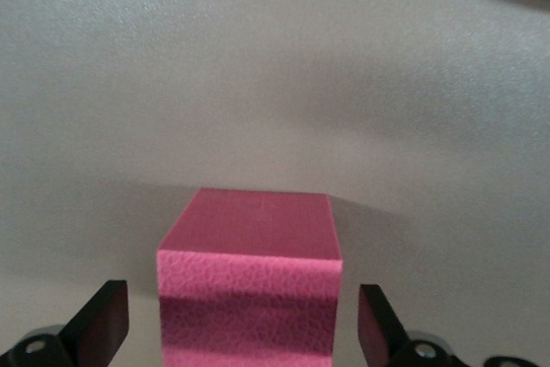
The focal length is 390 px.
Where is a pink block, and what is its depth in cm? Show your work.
Location: (250, 261)
Edge pixels: (159, 291), (338, 291)
Apparent size = 338 − 159 = 179 px
Physical size ≈ 5.8 cm
Distance from the camera = focal length × physical size / apparent size = 390 × 5.8 / 179 = 12.6 cm
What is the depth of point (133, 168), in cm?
18.1
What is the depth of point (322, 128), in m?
0.17
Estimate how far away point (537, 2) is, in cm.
15.3
